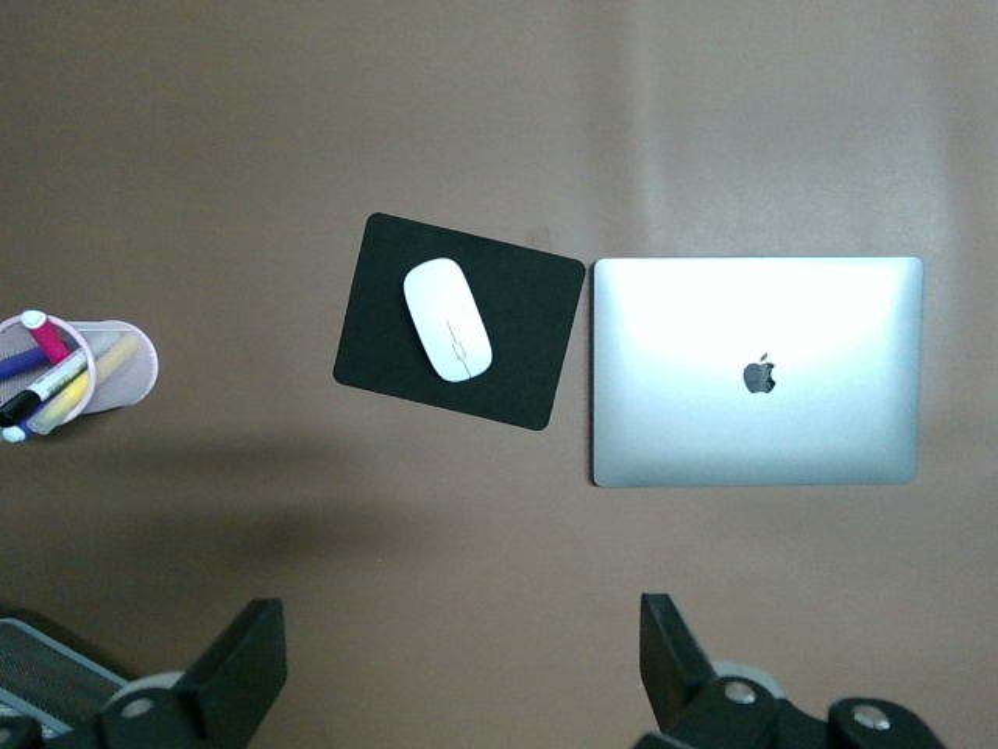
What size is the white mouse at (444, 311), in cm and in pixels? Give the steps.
Actual size ~ 11.0 cm
Opposite edges: (426, 263), (469, 379)
Size in pixels = sqrt((469 - 426)**2 + (379 - 263)**2) = 124 px
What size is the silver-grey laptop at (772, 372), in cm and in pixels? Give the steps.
Actual size ~ 30.0 cm
Opposite edges: (594, 372), (919, 372)
Size in pixels = 919 - 594 = 325 px
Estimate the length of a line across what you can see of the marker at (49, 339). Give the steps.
Actual size ~ 4.4 cm
Opposite edges: (27, 310), (63, 357)
Size in pixels = sqrt((63 - 27)**2 + (357 - 310)**2) = 59 px
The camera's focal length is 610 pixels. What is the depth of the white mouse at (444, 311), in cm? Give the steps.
Depth = focal length * actual size / size in pixels = 610 * 11.0 / 124 = 54.1 cm
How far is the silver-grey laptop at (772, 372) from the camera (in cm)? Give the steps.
Depth = focal length * actual size / size in pixels = 610 * 30.0 / 325 = 56.3 cm
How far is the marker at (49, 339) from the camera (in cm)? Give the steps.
Depth = focal length * actual size / size in pixels = 610 * 4.4 / 59 = 45.5 cm
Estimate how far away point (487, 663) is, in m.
0.581
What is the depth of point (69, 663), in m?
0.542
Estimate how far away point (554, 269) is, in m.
0.553
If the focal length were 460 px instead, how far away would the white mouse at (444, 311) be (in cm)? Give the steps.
Depth = focal length * actual size / size in pixels = 460 * 11.0 / 124 = 40.8 cm
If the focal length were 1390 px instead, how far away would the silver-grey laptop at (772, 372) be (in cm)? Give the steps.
Depth = focal length * actual size / size in pixels = 1390 * 30.0 / 325 = 128.3 cm
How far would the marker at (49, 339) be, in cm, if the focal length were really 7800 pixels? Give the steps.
Depth = focal length * actual size / size in pixels = 7800 * 4.4 / 59 = 581.7 cm
